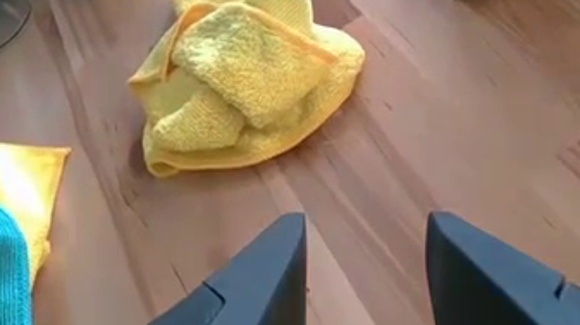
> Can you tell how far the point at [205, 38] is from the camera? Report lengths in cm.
Around 30 cm.
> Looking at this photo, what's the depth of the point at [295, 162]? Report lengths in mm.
Around 289 mm.
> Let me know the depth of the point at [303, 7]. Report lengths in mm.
Around 292 mm.
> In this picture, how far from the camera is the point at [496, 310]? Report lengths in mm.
Around 72 mm.
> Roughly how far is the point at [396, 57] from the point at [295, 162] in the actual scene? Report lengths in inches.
Around 3 in.
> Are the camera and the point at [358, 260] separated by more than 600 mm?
No.
